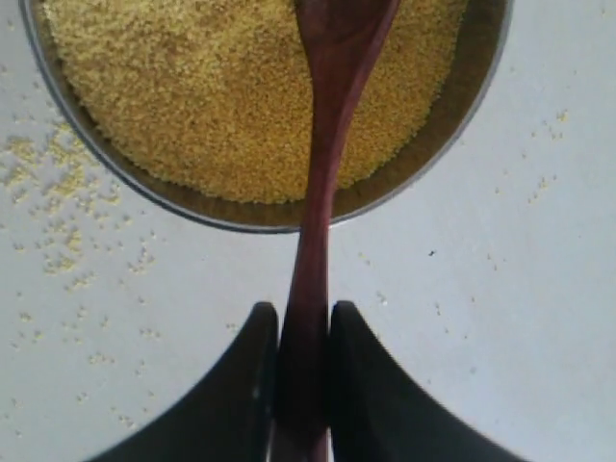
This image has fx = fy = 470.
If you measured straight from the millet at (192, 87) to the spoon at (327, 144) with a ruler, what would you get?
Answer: Estimated: 6.2 cm.
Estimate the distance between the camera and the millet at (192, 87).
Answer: It's about 15.4 cm away.
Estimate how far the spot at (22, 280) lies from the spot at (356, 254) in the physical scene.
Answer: Around 15.1 cm, point to point.
